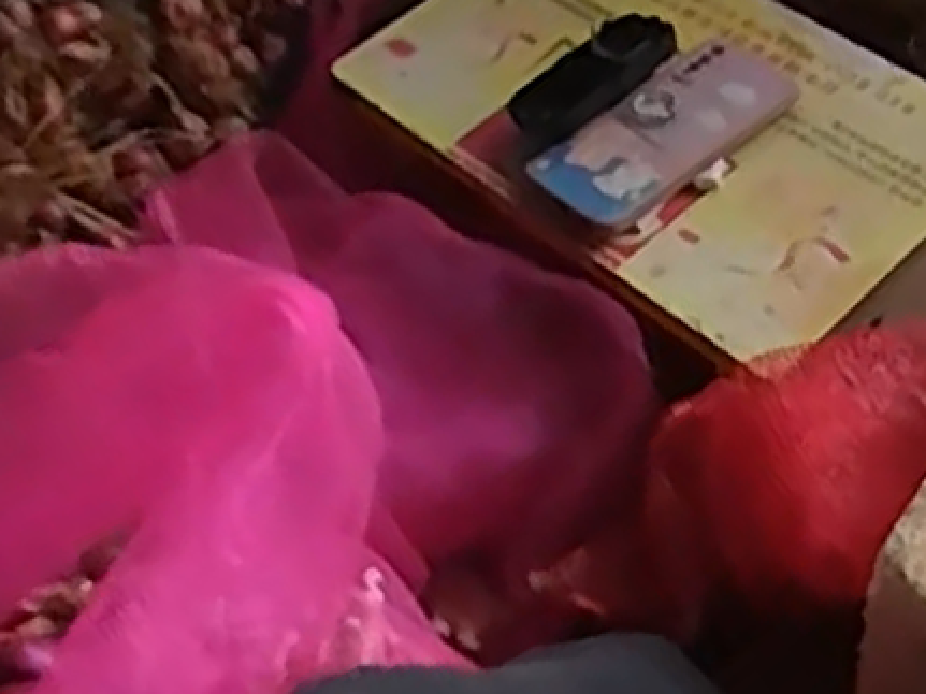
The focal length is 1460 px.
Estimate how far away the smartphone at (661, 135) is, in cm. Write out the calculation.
Edge pixels: (563, 204), (764, 58)
Physical size across the line of sight: about 14.8 cm
Size in pixels = sqrt((764 - 563)^2 + (204 - 58)^2) = 248 px
Distance = focal length * physical size / size in pixels = 1460 * 14.8 / 248 = 87.1 cm
